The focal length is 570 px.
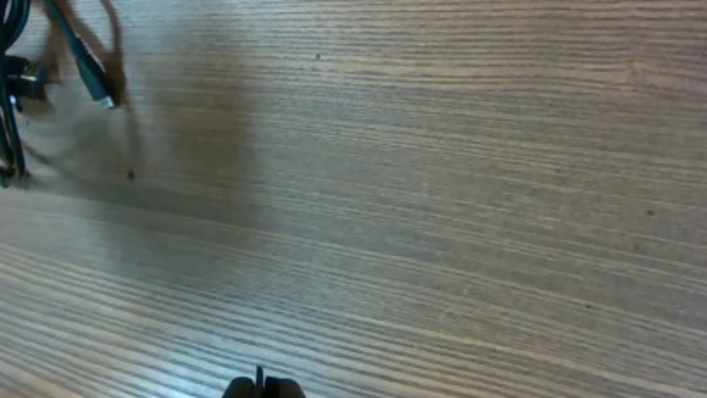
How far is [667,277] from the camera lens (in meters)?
0.257

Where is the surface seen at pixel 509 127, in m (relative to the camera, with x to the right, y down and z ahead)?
(0.069, -0.032, 0.269)

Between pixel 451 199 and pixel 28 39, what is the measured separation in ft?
0.964

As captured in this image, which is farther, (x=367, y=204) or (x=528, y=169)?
(x=367, y=204)

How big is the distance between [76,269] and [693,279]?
1.121 ft

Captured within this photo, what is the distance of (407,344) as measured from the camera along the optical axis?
0.295 meters

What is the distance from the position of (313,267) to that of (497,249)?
0.306ft

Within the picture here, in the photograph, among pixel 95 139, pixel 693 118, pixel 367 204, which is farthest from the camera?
pixel 95 139

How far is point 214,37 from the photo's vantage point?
1.018 feet

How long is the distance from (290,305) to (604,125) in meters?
0.175

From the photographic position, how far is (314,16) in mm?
291

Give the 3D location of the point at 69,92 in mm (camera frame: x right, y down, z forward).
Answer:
(-185, -70, 347)

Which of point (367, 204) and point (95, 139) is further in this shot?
point (95, 139)

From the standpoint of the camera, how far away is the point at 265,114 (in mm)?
306

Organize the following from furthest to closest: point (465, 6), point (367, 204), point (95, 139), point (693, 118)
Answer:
point (95, 139) > point (367, 204) > point (465, 6) > point (693, 118)

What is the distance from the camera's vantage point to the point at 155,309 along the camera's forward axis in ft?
1.128

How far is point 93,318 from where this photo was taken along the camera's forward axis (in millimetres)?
361

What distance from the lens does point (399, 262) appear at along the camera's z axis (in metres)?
0.291

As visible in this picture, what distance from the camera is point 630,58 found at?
0.252m

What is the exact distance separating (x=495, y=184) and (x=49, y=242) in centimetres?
29.1

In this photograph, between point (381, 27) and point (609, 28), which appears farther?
point (381, 27)

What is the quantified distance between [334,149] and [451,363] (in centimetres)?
12.1

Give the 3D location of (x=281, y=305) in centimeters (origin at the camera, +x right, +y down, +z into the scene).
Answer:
(-4.1, 6.0, 31.5)
